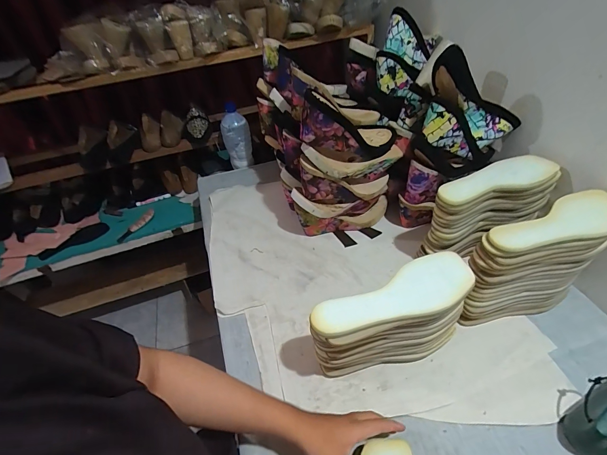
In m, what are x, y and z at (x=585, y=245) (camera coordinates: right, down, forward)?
(0.429, 0.027, 0.479)

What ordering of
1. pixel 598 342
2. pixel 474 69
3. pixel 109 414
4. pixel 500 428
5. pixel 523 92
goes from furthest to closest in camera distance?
pixel 474 69
pixel 523 92
pixel 598 342
pixel 500 428
pixel 109 414

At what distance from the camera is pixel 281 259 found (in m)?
0.713

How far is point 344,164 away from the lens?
63.1 cm

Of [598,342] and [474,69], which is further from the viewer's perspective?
[474,69]

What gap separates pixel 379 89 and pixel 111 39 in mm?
642

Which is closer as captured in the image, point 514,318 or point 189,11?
point 514,318

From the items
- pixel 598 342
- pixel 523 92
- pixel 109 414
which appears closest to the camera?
pixel 109 414

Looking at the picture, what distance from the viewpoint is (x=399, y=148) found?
0.683 m

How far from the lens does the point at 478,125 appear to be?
61.8 centimetres

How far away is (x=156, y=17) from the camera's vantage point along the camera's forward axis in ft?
2.358

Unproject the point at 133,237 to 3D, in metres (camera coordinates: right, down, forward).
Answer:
(-0.546, 0.034, 1.012)

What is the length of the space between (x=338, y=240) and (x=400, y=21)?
19.26 inches

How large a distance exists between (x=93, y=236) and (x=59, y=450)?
3.288 ft

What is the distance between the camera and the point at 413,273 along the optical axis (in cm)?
45.6

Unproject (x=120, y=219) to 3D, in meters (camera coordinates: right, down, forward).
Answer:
(-0.610, -0.027, 1.049)

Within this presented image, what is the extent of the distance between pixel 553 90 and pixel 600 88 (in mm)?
70

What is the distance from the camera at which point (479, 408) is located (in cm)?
48.1

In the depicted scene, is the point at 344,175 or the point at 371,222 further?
the point at 371,222

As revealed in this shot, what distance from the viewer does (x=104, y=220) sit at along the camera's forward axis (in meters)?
1.044

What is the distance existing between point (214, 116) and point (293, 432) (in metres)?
1.031

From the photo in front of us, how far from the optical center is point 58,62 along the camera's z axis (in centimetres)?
69.0

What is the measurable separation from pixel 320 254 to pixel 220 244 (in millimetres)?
242
